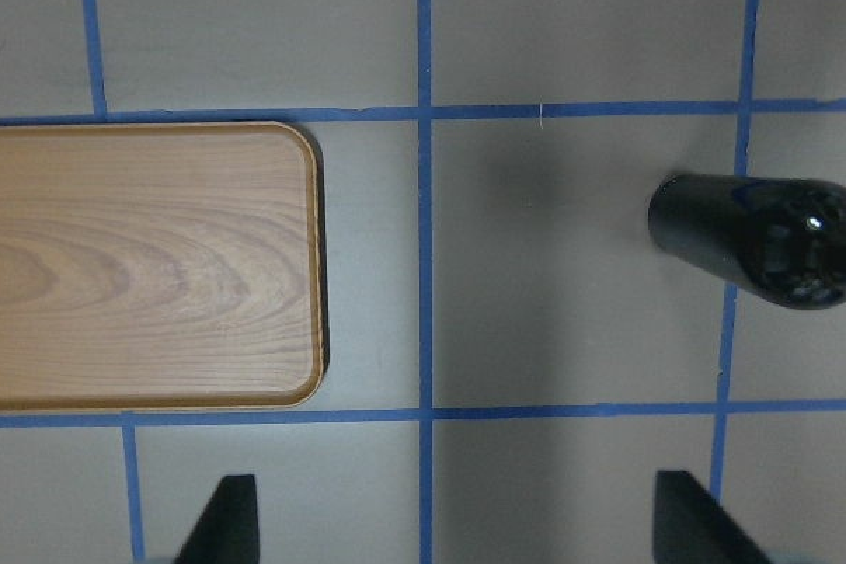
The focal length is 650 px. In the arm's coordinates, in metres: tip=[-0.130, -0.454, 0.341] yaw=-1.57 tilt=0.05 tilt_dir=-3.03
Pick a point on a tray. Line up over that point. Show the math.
Tray: at (136, 265)
Spot straight below the gripper: (414, 257)
Error right in the picture ~ -0.216 m
Error up in the picture ~ -0.005 m
Picture right, in the arm's axes = (cos(yaw), sin(yaw)) = (cos(-1.57), sin(-1.57)) = (0.001, -1.000)
Picture up, in the arm's axes = (-sin(yaw), cos(yaw)) = (1.000, 0.001)
Move = error right * picture right + error up * picture up = -0.216 * (0.001, -1.000) + (-0.005) * (1.000, 0.001) = (-0.005, 0.216) m
Goal = tip + move = (-0.130, -0.454) + (-0.005, 0.216) = (-0.135, -0.238) m
Length of the move = sqrt((-0.005)**2 + 0.216**2) = 0.216 m
Already lined up (within 0.02 m)? 0.216 >= 0.02, so no
